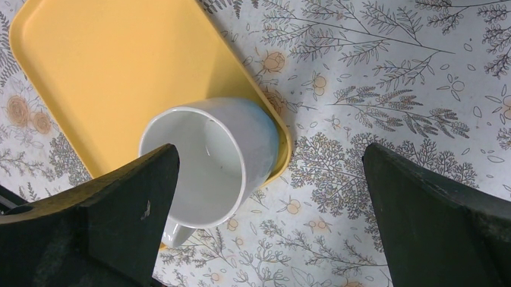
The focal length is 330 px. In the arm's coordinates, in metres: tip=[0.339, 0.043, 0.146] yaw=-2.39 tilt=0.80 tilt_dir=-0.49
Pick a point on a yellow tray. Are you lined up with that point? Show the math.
Yellow tray: pixel (123, 53)
Spot straight below the gripper: (325, 111)
Gap right in the picture ~ -0.209 m
Gap up in the picture ~ 0.053 m
Picture right, in the arm's axes = (cos(yaw), sin(yaw)) = (cos(-2.39), sin(-2.39)) = (-0.731, -0.683)
Picture up, in the arm's axes = (-sin(yaw), cos(yaw)) = (0.683, -0.731)
Move = gap right * picture right + gap up * picture up = -0.209 * (-0.731, -0.683) + 0.053 * (0.683, -0.731) = (0.189, 0.104) m
Goal = tip + move = (0.339, 0.043) + (0.189, 0.104) = (0.528, 0.147) m
Length of the move = sqrt(0.189**2 + 0.104**2) = 0.216 m
Lined up (within 0.02 m)? 0.216 >= 0.02, so no
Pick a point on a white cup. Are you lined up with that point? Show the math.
White cup: pixel (223, 173)
Spot straight below the gripper: (325, 111)
Gap right in the picture ~ -0.097 m
Gap up in the picture ~ -0.064 m
Picture right, in the arm's axes = (cos(yaw), sin(yaw)) = (cos(-2.39), sin(-2.39)) = (-0.731, -0.683)
Picture up, in the arm's axes = (-sin(yaw), cos(yaw)) = (0.683, -0.731)
Move = gap right * picture right + gap up * picture up = -0.097 * (-0.731, -0.683) + (-0.064) * (0.683, -0.731) = (0.027, 0.113) m
Goal = tip + move = (0.339, 0.043) + (0.027, 0.113) = (0.366, 0.156) m
Length of the move = sqrt(0.027**2 + 0.113**2) = 0.116 m
Lined up (within 0.02 m)? 0.116 >= 0.02, so no
